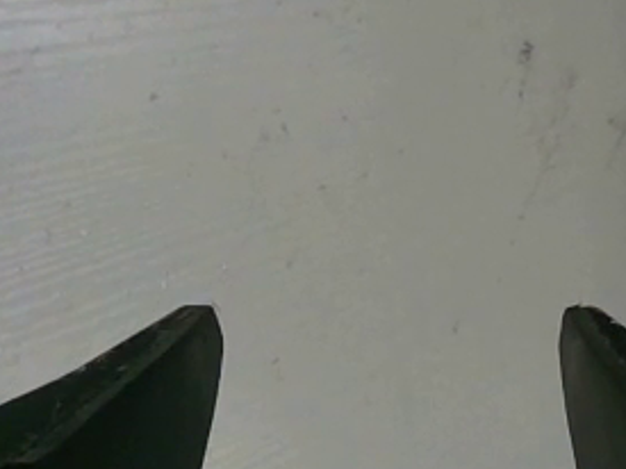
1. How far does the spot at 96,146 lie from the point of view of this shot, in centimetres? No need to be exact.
The spot at 96,146 sits about 23 centimetres away.
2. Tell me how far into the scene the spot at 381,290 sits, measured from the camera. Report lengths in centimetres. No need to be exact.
That's 30 centimetres.
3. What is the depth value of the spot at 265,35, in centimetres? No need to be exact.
That's 27 centimetres.
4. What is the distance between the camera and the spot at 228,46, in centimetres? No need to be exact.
26 centimetres, roughly.
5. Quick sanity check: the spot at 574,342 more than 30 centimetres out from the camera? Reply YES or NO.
NO.
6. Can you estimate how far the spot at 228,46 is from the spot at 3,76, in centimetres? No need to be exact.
roughly 7 centimetres
